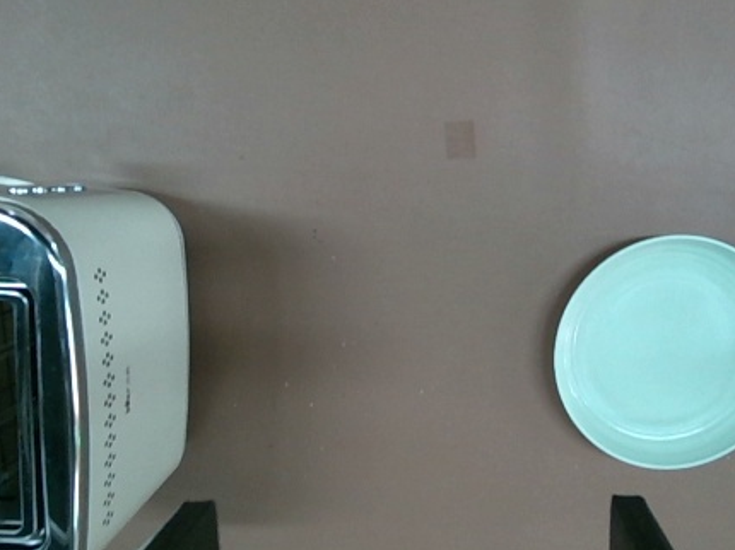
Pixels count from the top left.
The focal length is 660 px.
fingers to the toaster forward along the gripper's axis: 201 millimetres
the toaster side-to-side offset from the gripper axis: 216 millimetres left
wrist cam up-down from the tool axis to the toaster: 26 millimetres up
